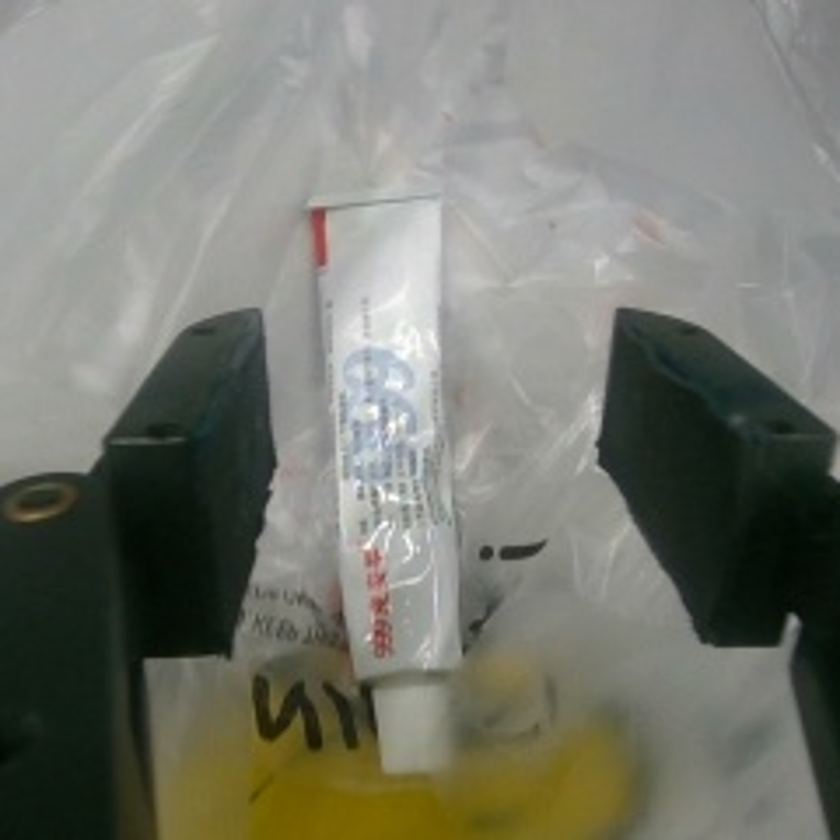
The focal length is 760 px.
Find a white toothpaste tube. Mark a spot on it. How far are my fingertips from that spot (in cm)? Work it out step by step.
Where the fingertips would meet: pixel (433, 387), depth ~ 10.8 cm
White toothpaste tube: pixel (376, 232), depth ~ 18.6 cm
Ahead = object depth - fingertip depth = 18.6 - 10.8 = 7.8 cm
Right of the fingertips ~ -1.0 cm
Down from the fingertips ~ -4.1 cm
Total distance = sqrt(ahead**2 + right**2 + down**2) = sqrt(7.8**2 + (-1.0)**2 + (-4.1)**2) = 8.9 cm
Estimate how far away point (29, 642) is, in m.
0.063
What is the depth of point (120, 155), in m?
0.196
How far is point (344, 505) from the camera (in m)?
0.161
